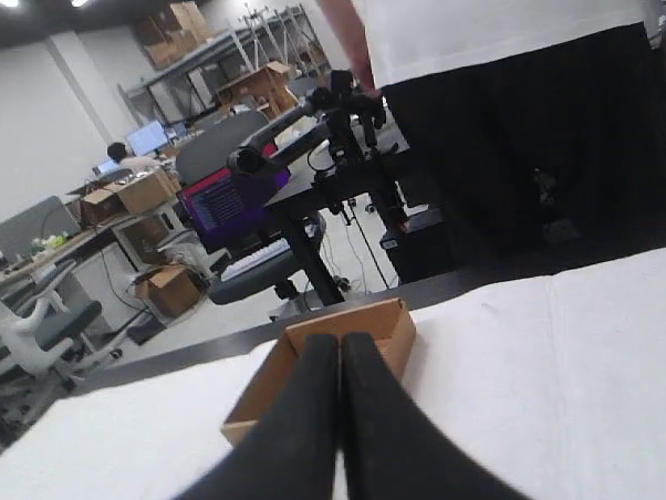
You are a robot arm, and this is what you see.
The image puts the cardboard box at (x=388, y=325) at a depth of 0.59 metres.
The image puts the point at (x=129, y=309) at a depth of 3.45 metres.
The image puts the point at (x=105, y=331) at a depth of 3.32 metres.
The image puts the point at (x=183, y=83) at a depth of 5.18 metres.
The image puts the point at (x=464, y=294) at a depth of 0.59 metres.
The image puts the point at (x=242, y=126) at a depth of 2.06 metres.
